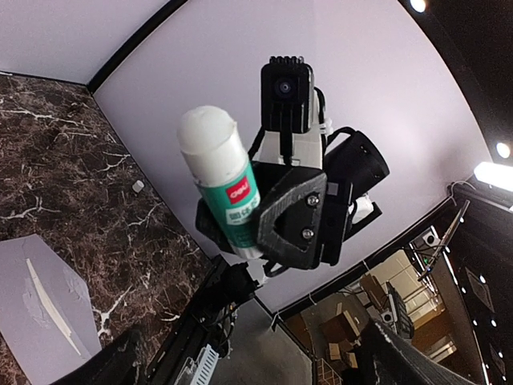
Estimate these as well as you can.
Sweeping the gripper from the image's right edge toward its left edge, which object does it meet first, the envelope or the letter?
the letter

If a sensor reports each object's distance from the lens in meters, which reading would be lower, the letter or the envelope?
the letter

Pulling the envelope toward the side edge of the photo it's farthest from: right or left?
right

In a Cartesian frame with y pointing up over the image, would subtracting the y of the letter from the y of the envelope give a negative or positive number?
negative

